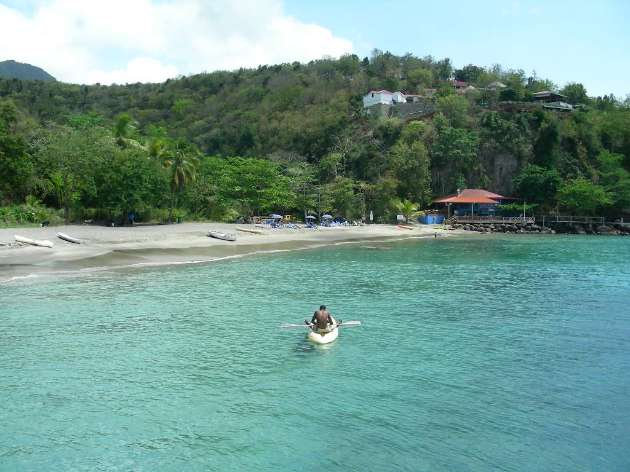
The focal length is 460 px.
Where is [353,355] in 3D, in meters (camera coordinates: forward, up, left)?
(12.72, -3.28, -1.05)

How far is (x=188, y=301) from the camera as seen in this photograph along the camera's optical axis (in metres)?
18.7

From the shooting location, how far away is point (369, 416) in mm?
9102

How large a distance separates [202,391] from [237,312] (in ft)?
23.2

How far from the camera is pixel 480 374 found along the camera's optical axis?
11.4 m

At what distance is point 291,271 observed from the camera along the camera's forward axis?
2691 cm

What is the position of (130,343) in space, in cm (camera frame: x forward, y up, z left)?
(1345, -313, 533)

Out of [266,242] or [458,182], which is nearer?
[266,242]

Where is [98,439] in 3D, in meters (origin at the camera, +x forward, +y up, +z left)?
(8.21, -3.59, 3.83)

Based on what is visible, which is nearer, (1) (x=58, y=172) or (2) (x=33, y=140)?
(1) (x=58, y=172)

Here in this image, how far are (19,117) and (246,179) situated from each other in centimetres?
3888

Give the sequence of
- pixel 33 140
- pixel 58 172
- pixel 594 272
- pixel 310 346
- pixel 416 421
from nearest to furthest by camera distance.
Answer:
pixel 416 421
pixel 310 346
pixel 594 272
pixel 58 172
pixel 33 140

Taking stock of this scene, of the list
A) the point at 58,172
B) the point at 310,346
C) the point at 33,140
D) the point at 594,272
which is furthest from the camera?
the point at 33,140

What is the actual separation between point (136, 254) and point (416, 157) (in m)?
49.8

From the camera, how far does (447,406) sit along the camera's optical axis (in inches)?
378

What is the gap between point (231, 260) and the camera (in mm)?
31281

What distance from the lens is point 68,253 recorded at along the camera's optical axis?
27797 mm

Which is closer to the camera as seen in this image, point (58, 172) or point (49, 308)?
point (49, 308)

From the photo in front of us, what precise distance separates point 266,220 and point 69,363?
44.7 metres

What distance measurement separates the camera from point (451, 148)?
238ft

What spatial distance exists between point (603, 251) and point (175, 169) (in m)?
40.0

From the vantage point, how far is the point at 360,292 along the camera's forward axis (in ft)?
69.9

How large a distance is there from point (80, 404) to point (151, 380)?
1.65 metres
